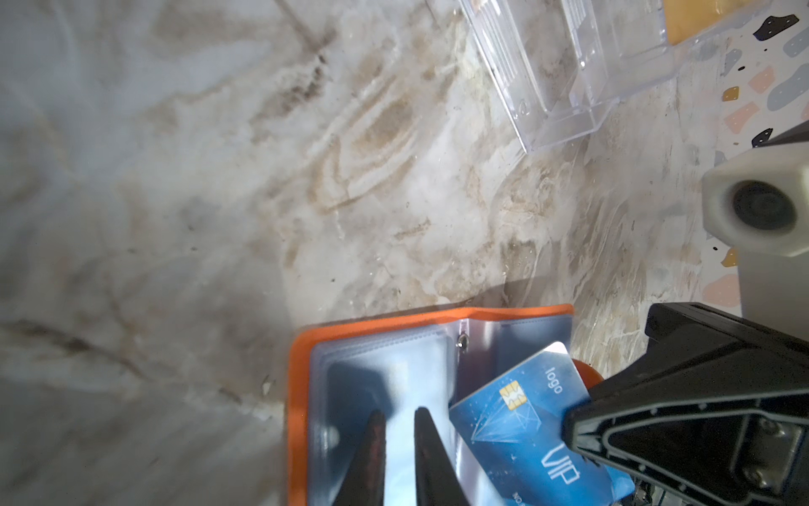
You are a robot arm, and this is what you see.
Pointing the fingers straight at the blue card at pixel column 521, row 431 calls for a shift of 53 mm to the right and 26 mm down.
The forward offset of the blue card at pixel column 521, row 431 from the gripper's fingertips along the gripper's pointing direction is 17 mm.
